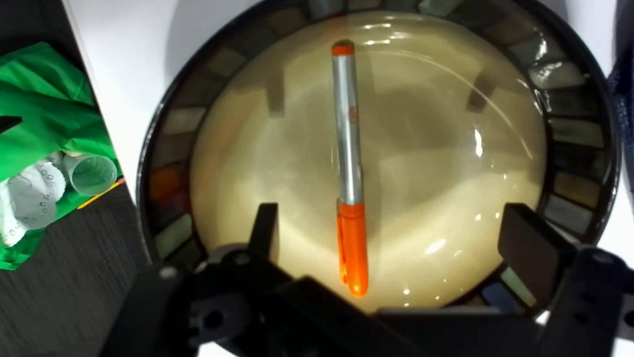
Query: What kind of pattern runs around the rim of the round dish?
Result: Mosaic-like blocks or tiles
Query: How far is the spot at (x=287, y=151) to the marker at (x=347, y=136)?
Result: About 3.3 cm.
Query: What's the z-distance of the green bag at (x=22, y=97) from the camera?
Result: About 71.0 cm.
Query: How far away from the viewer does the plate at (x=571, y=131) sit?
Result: About 19.1 cm.
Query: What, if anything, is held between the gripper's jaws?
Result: Nothing; the jaws are open
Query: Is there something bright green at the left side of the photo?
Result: Yes, there is
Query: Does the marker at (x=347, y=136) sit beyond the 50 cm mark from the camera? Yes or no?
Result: No.
